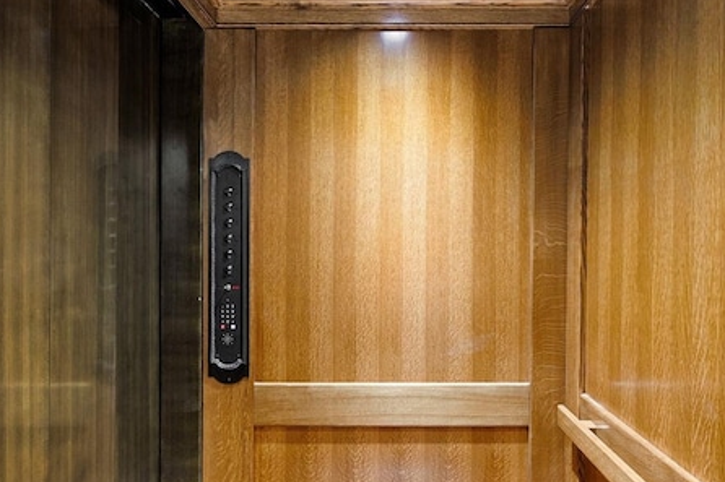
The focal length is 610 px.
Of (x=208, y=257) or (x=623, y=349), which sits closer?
(x=623, y=349)

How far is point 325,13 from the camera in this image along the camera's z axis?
6.36 ft

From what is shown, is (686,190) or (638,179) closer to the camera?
(686,190)

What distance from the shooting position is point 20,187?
1168 mm

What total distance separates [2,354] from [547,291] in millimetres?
1466

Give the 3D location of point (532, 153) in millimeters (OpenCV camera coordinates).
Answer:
(541, -278, 1935)

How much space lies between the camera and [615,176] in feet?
5.07

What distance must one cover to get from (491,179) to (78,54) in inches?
46.9

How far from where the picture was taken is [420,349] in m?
1.95

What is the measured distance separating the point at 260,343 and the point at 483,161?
3.02 feet

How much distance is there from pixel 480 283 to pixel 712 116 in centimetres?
97

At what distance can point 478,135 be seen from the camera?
6.40 ft

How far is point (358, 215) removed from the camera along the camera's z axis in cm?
196

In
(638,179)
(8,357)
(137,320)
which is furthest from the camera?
(137,320)

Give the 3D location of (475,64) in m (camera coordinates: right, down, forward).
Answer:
(0.36, -0.56, 1.95)

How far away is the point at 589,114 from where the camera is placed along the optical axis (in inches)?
68.9

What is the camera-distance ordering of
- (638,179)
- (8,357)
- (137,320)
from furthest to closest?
(137,320) > (638,179) > (8,357)

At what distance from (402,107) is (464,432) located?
3.48ft

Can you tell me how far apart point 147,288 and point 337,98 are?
82 cm

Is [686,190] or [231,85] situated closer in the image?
[686,190]

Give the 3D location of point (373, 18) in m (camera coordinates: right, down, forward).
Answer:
(0.04, -0.69, 1.93)

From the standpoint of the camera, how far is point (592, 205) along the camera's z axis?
5.65 feet

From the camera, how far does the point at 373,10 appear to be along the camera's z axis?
1.92 metres
